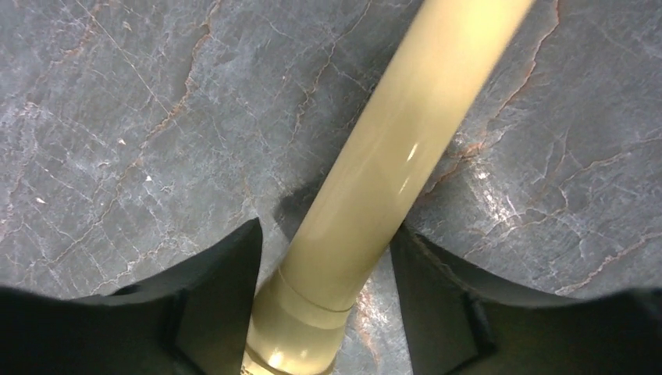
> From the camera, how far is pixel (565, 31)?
I'd estimate 12.5 centimeters.
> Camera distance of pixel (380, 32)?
Close to 13.9 centimeters.
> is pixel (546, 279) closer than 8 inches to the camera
Yes.
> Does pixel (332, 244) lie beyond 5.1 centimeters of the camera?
Yes.
